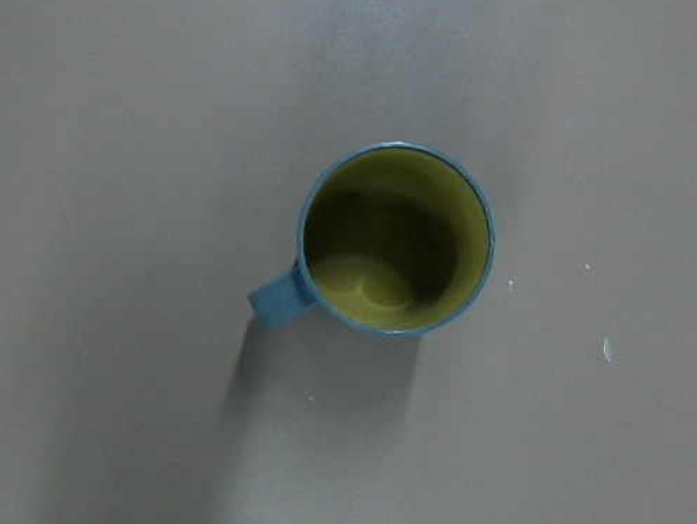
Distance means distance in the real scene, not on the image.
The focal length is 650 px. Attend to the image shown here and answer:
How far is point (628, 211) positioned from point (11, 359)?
1.177 feet

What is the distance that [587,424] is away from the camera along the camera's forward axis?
38.0 centimetres

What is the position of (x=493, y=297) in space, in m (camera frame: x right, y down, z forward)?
(0.084, 0.020, 0.379)

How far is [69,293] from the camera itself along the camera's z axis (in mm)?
353

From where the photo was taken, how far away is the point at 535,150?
387 mm

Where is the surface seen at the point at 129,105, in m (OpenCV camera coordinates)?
(-0.124, -0.088, 0.363)

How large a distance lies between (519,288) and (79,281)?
0.247 metres

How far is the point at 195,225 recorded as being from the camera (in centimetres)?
36.3

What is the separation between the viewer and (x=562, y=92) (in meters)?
0.391

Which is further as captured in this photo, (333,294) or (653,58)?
(653,58)

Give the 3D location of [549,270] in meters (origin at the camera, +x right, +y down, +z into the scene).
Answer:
(0.117, 0.005, 0.384)

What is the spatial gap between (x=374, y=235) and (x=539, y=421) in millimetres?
142

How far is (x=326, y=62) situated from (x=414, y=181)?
0.332 feet

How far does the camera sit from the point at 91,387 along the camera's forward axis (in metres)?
0.351

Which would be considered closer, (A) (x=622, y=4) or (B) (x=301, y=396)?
(B) (x=301, y=396)

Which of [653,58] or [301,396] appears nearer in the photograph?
[301,396]

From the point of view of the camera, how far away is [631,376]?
0.385 metres

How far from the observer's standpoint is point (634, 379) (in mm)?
385

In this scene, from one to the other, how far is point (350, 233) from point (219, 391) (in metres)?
0.113

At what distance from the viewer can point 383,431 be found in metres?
0.367

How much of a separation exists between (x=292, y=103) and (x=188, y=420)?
18.6 cm
